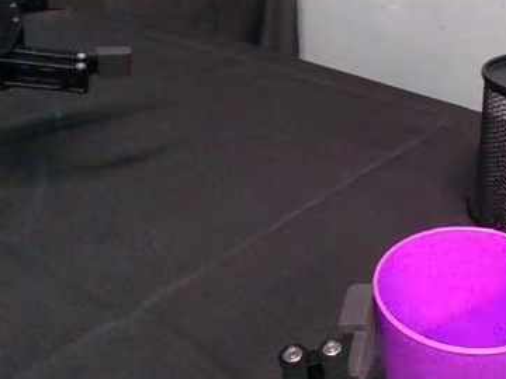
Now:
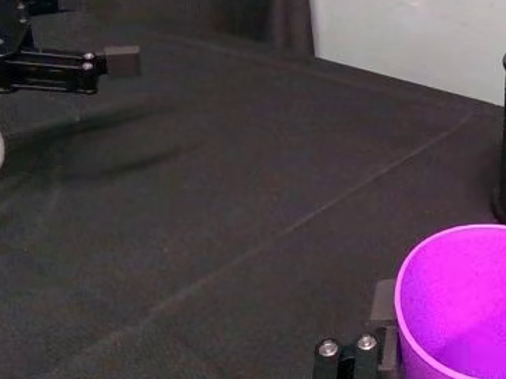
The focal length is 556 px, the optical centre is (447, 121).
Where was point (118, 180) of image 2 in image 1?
[104, 176]
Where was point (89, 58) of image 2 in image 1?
[81, 58]
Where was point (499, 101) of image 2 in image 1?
[476, 107]
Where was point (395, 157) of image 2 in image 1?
[376, 159]
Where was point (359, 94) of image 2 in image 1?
[339, 97]
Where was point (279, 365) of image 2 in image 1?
[268, 353]
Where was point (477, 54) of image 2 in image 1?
[453, 58]
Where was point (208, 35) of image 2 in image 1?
[188, 33]
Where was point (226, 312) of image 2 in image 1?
[216, 304]
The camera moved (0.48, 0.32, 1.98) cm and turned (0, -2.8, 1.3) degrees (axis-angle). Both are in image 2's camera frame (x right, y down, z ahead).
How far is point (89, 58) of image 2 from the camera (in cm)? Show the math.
Match in image 1: (81, 58)
Lens distortion: small
Without the rotation = (81, 58) rotated by (0, 2.8, -1.3) degrees = (117, 68)
Shift in x = 117 - 89 = 28 px
Pixels from centre = 117 - 447 = -330 px
Depth = (focal length * move right - pixels from centre * move ahead) / shift = (556 * 0.48 - (-330) * 1.98) / 28 = (266.88 - (-653.4)) / 28 = 920.28 / 28 = 32.9 cm
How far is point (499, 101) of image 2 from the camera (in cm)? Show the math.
Match in image 1: (476, 107)
Lens distortion: small
Without the rotation = (476, 107) rotated by (0, 2.8, -1.3) degrees = (503, 106)
Shift in y = 106 - 101 = 5 px, too small to triangulate
Depth: about 87.0 cm
